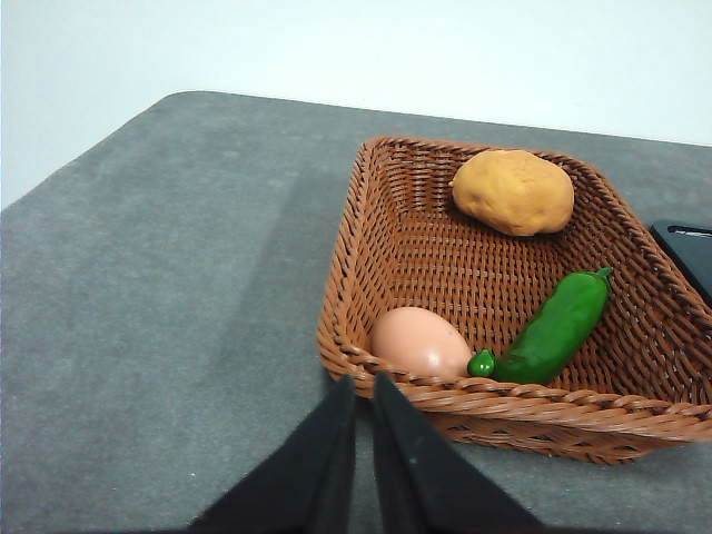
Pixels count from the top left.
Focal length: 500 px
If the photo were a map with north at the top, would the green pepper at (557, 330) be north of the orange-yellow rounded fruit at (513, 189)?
no
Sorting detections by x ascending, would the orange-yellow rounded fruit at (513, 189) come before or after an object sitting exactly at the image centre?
after
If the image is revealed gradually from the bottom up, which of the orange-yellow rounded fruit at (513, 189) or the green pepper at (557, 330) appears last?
the orange-yellow rounded fruit
